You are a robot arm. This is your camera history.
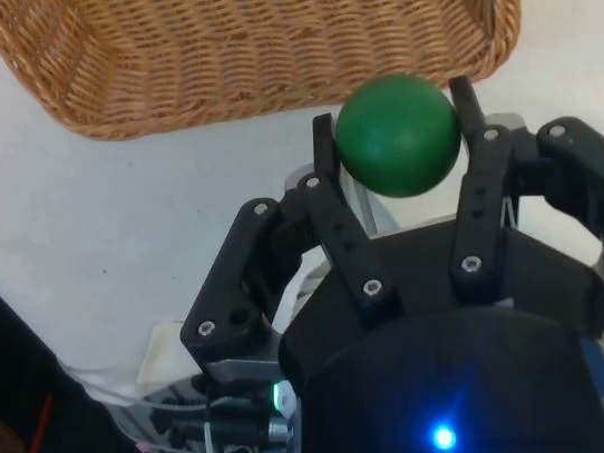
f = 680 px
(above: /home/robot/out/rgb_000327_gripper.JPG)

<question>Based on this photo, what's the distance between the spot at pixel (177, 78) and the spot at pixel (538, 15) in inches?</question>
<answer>9.3 in</answer>
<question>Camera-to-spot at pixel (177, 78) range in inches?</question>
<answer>17.6 in</answer>
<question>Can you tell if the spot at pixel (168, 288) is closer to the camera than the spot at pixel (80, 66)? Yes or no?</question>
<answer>No</answer>
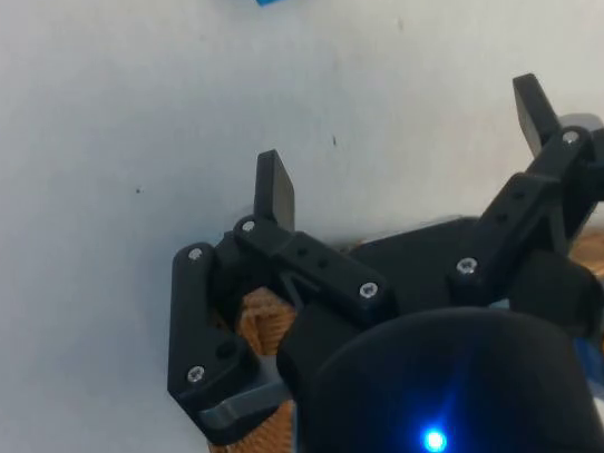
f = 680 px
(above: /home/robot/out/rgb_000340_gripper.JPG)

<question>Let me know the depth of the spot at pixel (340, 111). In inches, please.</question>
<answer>13.9 in</answer>
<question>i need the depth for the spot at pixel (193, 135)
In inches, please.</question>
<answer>14.2 in</answer>
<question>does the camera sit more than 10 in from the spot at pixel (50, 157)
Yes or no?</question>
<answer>Yes</answer>
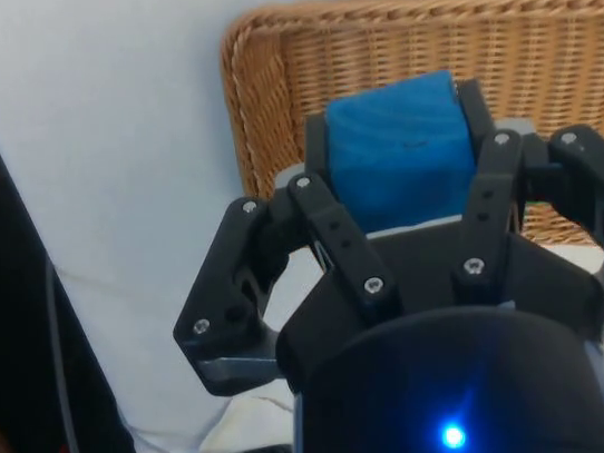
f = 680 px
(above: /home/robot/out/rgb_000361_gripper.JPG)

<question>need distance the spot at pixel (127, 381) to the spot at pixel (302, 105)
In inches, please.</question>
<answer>16.2 in</answer>
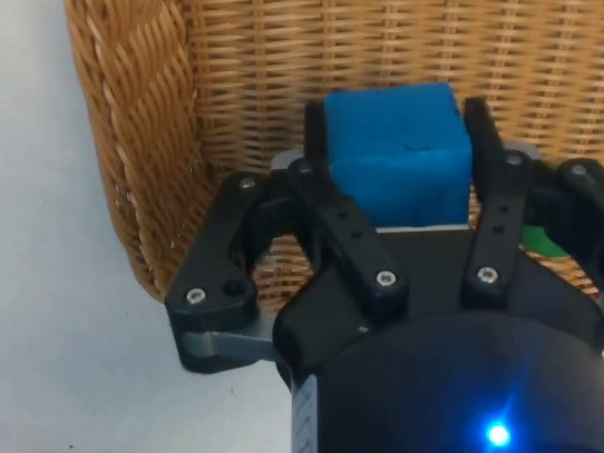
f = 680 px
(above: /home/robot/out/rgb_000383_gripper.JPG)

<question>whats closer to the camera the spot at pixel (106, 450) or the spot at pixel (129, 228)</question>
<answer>The spot at pixel (129, 228)</answer>
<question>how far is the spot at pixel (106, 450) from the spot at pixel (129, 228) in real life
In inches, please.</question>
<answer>10.6 in</answer>
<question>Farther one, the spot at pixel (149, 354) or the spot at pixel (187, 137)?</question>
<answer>The spot at pixel (149, 354)</answer>
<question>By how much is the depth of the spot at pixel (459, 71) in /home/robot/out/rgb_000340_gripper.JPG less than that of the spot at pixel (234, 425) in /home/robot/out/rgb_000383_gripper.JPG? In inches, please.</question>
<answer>5.5 in</answer>
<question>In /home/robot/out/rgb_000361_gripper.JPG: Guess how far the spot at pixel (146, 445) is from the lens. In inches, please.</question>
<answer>31.9 in</answer>
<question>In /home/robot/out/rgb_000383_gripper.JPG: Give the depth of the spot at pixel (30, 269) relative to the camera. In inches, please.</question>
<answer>15.3 in</answer>
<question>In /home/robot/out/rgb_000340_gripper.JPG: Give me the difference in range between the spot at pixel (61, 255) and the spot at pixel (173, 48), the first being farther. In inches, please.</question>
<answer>2.8 in</answer>
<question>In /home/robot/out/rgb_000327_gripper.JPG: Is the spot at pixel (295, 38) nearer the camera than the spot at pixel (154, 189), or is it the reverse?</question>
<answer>The spot at pixel (295, 38)</answer>
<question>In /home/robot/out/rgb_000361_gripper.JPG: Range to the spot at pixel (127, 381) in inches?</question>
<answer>29.1 in</answer>
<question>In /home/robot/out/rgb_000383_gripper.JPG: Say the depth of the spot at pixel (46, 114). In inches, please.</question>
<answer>12.9 in</answer>
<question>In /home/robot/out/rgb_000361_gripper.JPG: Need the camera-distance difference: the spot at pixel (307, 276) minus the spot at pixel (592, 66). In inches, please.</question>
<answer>6.7 in</answer>
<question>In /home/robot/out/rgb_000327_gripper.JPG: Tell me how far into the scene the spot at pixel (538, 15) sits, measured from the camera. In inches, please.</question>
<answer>17.1 in</answer>
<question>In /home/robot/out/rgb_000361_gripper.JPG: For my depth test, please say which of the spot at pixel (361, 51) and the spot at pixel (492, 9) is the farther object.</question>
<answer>The spot at pixel (361, 51)</answer>
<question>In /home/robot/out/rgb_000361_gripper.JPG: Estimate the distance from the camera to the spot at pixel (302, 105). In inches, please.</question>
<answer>18.7 in</answer>
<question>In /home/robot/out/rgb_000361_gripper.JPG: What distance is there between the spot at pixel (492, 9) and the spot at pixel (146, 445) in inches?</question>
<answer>25.5 in</answer>
